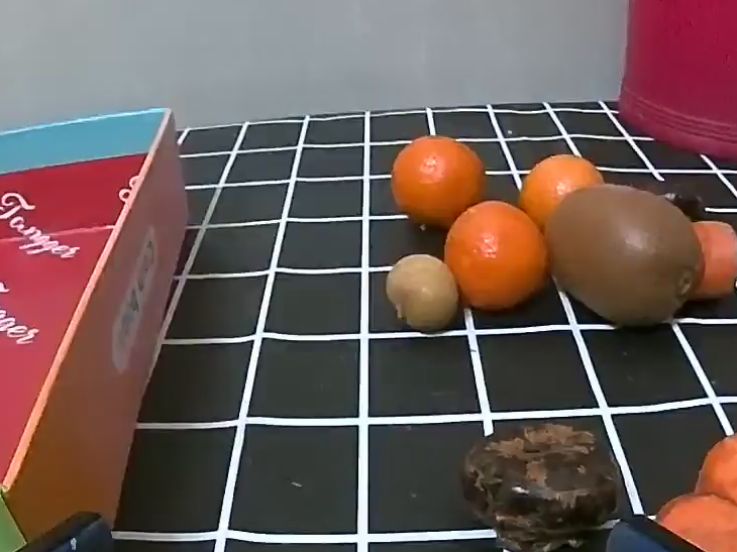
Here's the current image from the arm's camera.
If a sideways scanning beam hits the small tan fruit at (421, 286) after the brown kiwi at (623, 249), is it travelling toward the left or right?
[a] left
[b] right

a

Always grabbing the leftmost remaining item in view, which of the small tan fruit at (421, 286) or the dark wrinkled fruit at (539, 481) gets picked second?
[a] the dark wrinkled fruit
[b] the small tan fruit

a

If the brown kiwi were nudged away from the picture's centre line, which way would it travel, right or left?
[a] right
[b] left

a

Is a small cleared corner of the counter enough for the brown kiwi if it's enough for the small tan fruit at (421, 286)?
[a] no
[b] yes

a

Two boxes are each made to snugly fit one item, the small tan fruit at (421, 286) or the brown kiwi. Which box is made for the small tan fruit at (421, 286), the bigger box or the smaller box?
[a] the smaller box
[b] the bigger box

a

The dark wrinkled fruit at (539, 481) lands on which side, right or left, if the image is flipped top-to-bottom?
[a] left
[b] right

b

